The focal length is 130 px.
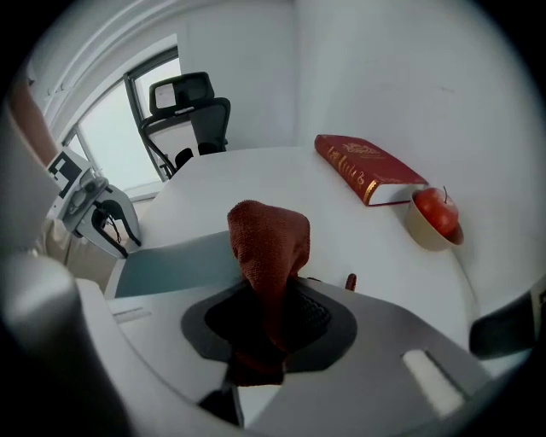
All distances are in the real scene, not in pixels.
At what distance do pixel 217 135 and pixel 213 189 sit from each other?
2.475ft

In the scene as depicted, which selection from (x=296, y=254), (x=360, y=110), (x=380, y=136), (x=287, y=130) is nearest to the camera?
(x=296, y=254)

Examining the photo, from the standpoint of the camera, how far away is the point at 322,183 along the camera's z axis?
0.814 ft

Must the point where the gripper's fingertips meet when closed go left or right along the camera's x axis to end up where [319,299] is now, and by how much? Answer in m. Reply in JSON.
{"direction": "right", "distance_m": 0.034}

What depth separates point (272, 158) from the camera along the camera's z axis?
13.49 inches

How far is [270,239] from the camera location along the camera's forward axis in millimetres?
94

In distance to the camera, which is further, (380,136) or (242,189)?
(380,136)

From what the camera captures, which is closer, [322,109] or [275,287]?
[275,287]

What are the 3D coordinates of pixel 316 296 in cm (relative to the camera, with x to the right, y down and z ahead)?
(2.6, 5.0, 6.8)

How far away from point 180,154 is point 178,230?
0.802 m

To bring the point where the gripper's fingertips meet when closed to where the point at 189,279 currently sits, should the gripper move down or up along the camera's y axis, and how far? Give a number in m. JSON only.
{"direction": "down", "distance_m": 0.021}

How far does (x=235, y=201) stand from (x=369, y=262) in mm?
221

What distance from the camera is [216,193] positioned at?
0.239 metres

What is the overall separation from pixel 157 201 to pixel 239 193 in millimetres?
201

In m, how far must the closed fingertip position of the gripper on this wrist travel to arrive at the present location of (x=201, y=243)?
0.101

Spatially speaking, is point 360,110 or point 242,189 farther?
point 360,110

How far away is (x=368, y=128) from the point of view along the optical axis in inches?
12.51

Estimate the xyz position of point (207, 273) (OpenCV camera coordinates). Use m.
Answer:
(-0.074, 0.066, 0.128)

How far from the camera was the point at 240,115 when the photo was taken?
3.653 ft

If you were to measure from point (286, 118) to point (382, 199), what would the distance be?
1366 millimetres

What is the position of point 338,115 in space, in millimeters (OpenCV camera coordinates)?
(290, -446, 461)

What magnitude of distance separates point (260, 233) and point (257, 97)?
4.810ft

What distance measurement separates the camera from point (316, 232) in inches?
6.64

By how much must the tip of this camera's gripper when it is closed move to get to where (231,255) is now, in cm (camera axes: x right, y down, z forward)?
(-4.3, -0.5, 3.6)

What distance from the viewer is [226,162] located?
338 millimetres

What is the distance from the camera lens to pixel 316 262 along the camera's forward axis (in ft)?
0.459

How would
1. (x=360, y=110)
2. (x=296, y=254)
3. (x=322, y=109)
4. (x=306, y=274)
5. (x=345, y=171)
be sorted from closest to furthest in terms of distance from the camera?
(x=296, y=254)
(x=306, y=274)
(x=345, y=171)
(x=360, y=110)
(x=322, y=109)
